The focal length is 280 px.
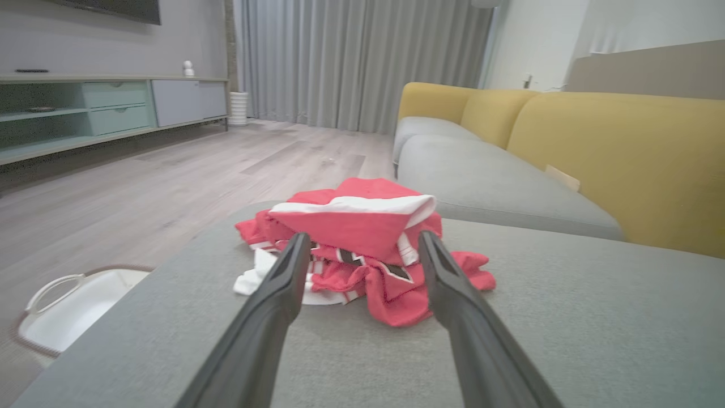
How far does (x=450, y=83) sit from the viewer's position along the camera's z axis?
3465mm

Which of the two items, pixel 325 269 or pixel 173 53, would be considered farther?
pixel 173 53

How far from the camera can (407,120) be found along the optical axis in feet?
7.96

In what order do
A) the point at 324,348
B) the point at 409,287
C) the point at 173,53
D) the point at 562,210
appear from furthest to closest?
the point at 173,53 → the point at 562,210 → the point at 409,287 → the point at 324,348

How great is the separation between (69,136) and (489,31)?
4004mm

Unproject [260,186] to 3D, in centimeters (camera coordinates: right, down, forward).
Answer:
(-58.6, -17.2, 157.9)

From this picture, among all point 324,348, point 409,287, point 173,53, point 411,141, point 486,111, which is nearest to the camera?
point 324,348

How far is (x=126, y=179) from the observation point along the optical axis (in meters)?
1.49

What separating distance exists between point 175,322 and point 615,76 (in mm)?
1864

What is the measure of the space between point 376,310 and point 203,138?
2.75 meters

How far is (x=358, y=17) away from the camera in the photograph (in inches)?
128.51

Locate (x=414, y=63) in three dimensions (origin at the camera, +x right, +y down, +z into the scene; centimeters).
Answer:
(64.9, -190.3, 342.1)

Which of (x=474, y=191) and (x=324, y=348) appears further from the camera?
(x=474, y=191)

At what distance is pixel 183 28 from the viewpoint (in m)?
2.47

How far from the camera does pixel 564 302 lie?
0.32 metres

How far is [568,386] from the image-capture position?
22.7cm

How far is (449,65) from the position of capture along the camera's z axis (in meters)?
3.39

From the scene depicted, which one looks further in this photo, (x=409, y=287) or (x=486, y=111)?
(x=486, y=111)

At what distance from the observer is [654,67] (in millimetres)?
1047

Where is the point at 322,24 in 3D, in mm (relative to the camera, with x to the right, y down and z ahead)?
(-491, -2337, 3319)

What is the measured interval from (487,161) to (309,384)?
3.433 feet

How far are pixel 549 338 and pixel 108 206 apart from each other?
164.2 centimetres

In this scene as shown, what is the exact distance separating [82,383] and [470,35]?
13.438 feet
